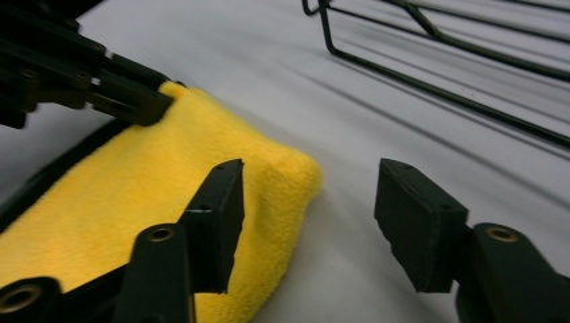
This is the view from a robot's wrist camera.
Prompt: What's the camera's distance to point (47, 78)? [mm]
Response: 145 millimeters

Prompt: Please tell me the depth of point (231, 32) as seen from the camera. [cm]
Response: 23.5 centimeters

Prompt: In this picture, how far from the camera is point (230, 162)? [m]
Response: 0.099 meters

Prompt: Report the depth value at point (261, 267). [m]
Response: 0.100 meters

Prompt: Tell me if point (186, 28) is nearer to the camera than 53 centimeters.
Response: yep

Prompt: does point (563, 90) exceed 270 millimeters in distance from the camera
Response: nope

